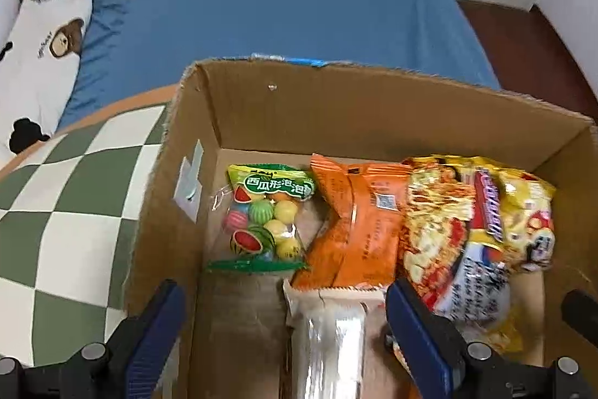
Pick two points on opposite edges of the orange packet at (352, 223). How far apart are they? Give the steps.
Actual size ≈ 9.2 cm
Opposite edges: (343, 288), (361, 163)
Size in pixels = √((361 − 343)² + (288 − 163)²) = 126 px
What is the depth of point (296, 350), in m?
0.202
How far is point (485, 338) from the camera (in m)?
0.201
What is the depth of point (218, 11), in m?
0.831
